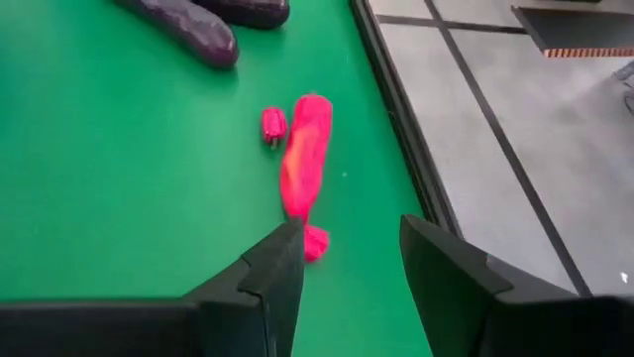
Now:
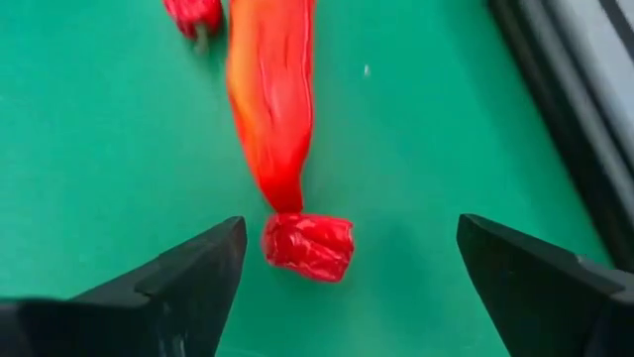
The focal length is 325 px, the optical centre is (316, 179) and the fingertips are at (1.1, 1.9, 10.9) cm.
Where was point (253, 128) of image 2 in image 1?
[293, 186]
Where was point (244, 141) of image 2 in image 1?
[287, 192]
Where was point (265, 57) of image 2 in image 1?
[305, 159]
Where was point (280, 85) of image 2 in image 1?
[309, 171]
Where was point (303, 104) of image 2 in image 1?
[317, 180]
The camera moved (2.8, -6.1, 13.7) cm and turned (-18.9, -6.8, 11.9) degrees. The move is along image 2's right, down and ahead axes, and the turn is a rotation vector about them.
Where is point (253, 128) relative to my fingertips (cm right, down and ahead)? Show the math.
Match in image 1: (293, 186)
Lens distortion: small
Without the rotation = (293, 186) rotated by (18.9, 6.8, -11.9) degrees = (322, 77)
Disparity in x = 322 - 253 = 69 px
Pixels from centre = 322 - 316 = 6 px
Depth = (focal length × move right - pixels from centre × move ahead) / disparity = (325 × 2.8 - 6 × 13.7) / 69 = (910 - 82.2) / 69 = 827.8 / 69 = 12.0 cm
Right of the camera = (x - centre x) × depth / focal length = (253 - 316) × 12.0 / 325 = -2.3 cm
Down from the camera = (y - centre y) × depth / focal length = (128 - 179) × 12.0 / 325 = -1.9 cm
From the fingertips = (right, down, depth) - fingertips = (-2.3, -1.9, 12.0) - (1.1, 1.9, 10.9) = (-3.4, -3.8, 1.1) cm
Would closing now pinch that exact spot? no
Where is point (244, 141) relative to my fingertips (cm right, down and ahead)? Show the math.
Match in image 1: (287, 192)
Lens distortion: small
Without the rotation = (287, 192) rotated by (18.9, 6.8, -11.9) degrees = (317, 85)
Disparity in x = 317 - 244 = 73 px
Pixels from centre = 317 - 316 = 1 px
Depth = (focal length × move right - pixels from centre × move ahead) / disparity = (325 × 2.8 - 1 × 13.7) / 73 = (910 - 13.7) / 73 = 896.3 / 73 = 12.3 cm
Right of the camera = (x - centre x) × depth / focal length = (244 - 316) × 12.3 / 325 = -2.7 cm
Down from the camera = (y - centre y) × depth / focal length = (141 - 179) × 12.3 / 325 = -1.4 cm
From the fingertips = (right, down, depth) - fingertips = (-2.7, -1.4, 12.3) - (1.1, 1.9, 10.9) = (-3.8, -3.3, 1.4) cm
Would closing now pinch that exact spot? no
